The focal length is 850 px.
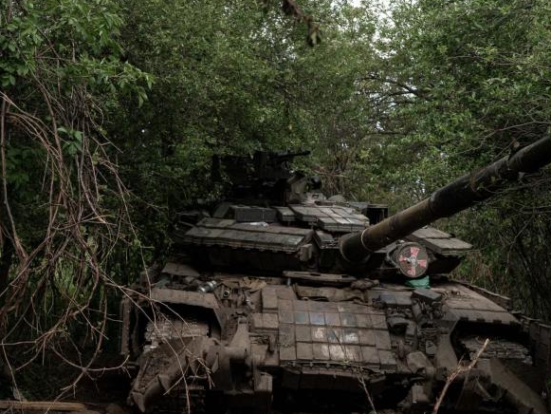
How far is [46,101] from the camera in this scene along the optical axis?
5.79 m

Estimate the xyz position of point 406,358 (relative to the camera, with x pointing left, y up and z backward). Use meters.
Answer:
(-1.33, -1.54, -8.57)

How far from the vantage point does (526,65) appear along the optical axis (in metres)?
8.09

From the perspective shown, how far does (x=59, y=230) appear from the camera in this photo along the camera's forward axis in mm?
5606

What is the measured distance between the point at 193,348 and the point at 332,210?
3462 mm

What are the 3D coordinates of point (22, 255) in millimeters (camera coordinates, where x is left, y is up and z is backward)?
(1566, -304, -5359)

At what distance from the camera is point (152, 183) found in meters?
11.9

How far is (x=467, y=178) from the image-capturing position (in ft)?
24.7

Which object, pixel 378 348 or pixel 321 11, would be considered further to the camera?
pixel 321 11

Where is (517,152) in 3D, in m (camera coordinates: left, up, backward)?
(-1.96, 0.44, -6.82)

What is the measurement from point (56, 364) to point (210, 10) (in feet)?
17.7

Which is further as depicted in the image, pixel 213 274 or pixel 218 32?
pixel 218 32

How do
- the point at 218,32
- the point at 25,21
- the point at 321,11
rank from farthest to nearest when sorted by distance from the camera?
1. the point at 321,11
2. the point at 218,32
3. the point at 25,21

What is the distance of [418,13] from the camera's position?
41.5 ft

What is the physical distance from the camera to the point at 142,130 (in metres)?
11.5

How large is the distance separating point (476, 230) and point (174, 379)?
261 inches

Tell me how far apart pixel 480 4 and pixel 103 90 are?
4787mm

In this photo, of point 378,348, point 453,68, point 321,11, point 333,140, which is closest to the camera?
point 378,348

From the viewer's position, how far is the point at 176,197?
13.2 m

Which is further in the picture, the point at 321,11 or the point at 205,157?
the point at 321,11

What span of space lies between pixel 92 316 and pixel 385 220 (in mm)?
7031

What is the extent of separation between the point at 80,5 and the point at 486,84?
4.18 metres

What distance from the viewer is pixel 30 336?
10.8 m
